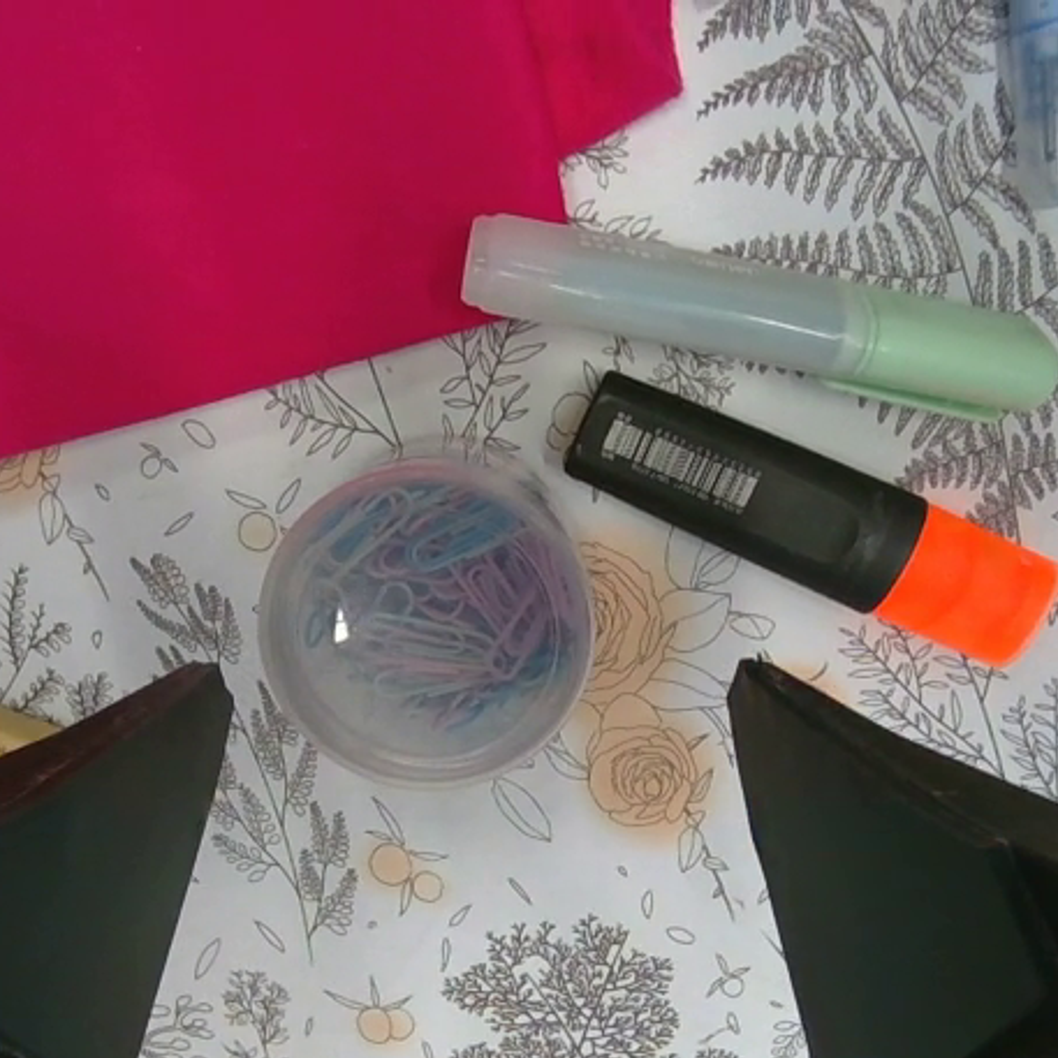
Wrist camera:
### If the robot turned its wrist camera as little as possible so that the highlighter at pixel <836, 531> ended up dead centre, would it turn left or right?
right

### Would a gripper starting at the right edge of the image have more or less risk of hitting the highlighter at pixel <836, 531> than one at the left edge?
more

